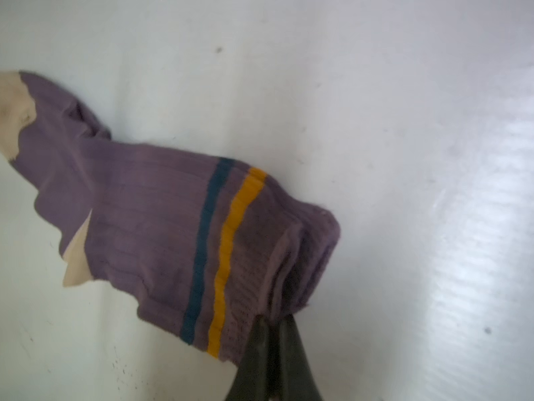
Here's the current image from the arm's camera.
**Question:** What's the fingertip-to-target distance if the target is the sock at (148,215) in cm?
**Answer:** Around 10.0 cm, I'd say.

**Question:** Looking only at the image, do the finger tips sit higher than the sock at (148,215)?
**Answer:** No.

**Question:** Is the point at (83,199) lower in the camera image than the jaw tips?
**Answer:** No.

